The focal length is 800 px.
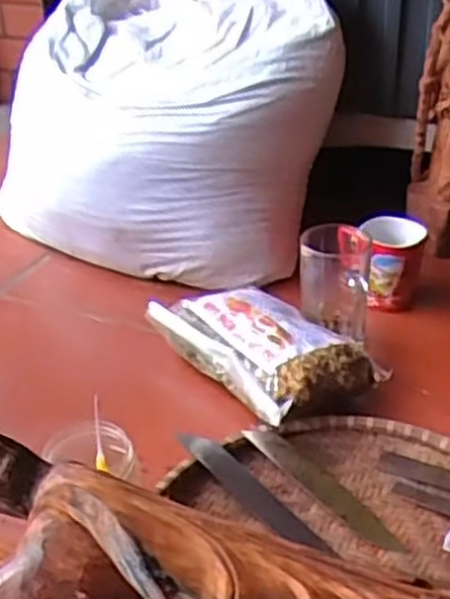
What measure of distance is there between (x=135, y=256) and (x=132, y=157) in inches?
4.81

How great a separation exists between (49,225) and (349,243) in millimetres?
420

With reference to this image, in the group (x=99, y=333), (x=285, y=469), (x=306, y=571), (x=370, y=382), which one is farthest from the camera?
(x=99, y=333)

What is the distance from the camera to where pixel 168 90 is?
1.02 meters

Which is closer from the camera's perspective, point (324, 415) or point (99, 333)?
point (324, 415)

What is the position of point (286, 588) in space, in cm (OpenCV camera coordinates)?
(2.2, 10.3, 27.9)

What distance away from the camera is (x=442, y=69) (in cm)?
100.5

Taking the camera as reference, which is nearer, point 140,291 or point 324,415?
point 324,415

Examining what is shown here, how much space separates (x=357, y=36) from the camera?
1.17m

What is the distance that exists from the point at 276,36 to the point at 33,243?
0.43 meters

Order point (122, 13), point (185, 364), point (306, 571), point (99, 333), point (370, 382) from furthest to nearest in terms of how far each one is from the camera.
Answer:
point (122, 13) → point (99, 333) → point (185, 364) → point (370, 382) → point (306, 571)

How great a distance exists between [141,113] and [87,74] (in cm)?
13.0

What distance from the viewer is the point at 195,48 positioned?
1.06 meters

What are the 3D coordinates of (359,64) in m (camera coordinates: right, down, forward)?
(0.197, -0.342, 1.193)

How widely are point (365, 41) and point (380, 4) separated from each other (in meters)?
0.06

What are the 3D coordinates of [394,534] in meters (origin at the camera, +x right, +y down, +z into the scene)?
(0.140, 0.193, 0.642)

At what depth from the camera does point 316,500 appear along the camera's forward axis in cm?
67.2

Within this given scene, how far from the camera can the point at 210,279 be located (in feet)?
3.26

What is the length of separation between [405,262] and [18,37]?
1.15 meters

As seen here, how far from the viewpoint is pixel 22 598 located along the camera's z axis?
0.26m

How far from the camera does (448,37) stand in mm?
963

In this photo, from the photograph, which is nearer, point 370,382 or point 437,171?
point 370,382

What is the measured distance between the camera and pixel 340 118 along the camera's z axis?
1135 mm
